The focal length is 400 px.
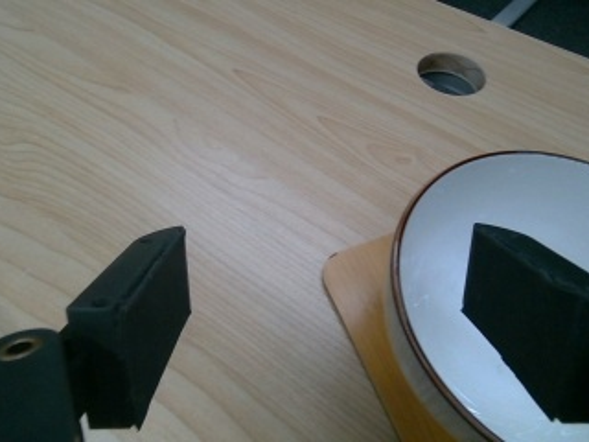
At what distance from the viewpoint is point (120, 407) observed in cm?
6.6

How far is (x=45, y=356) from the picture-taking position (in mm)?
57

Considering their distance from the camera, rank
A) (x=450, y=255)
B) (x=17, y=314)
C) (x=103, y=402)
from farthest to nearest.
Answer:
(x=17, y=314) > (x=450, y=255) > (x=103, y=402)

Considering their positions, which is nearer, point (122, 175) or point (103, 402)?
point (103, 402)

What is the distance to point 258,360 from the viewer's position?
17.6cm

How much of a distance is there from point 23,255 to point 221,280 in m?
0.103

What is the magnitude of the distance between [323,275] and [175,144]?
0.123 meters

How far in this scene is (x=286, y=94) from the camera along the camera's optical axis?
0.272 m

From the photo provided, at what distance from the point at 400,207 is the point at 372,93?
97mm

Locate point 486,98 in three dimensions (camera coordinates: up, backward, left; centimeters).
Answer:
(8.5, -27.7, -13.4)

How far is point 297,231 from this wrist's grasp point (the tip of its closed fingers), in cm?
10.1

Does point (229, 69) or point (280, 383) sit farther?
point (229, 69)

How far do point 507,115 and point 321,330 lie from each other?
198mm

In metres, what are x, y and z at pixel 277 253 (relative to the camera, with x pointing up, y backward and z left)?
(-0.017, -0.206, 0.009)

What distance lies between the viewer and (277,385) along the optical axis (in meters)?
0.170

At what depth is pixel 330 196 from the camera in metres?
0.227

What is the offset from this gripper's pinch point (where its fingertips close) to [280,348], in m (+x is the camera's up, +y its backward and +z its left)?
(-0.051, -0.067, 0.015)

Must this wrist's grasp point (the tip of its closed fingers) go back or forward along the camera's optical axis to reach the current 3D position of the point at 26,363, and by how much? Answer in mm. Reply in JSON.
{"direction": "back", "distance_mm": 56}

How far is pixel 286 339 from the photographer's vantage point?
0.181m

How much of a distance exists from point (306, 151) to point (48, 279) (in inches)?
6.06

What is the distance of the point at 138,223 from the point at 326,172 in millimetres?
109

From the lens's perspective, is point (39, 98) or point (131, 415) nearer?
point (131, 415)

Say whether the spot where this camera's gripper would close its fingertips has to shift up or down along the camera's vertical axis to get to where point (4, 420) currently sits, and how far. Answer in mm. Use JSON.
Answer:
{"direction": "down", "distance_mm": 17}

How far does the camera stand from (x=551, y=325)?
7.0cm

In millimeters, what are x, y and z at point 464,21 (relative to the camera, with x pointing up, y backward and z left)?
(166, -330, -142)

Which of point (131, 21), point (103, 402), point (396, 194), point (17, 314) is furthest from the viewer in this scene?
point (131, 21)

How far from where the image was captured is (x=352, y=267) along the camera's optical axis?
0.198 meters
